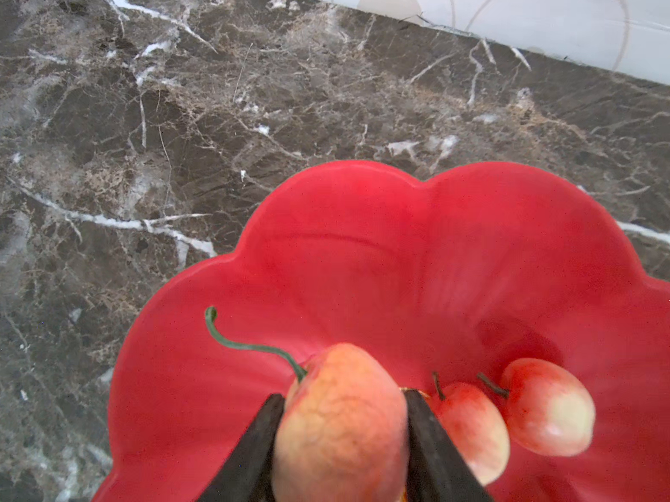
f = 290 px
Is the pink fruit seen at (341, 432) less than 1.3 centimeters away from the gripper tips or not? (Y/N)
N.
